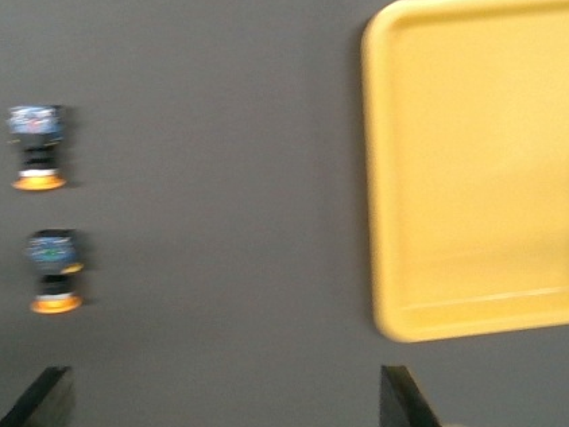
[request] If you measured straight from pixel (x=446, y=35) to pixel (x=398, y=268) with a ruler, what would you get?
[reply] About 9.2 in apart.
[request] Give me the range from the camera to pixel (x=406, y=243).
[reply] I'd estimate 21.5 in.
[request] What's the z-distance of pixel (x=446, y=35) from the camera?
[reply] Maybe 19.3 in.
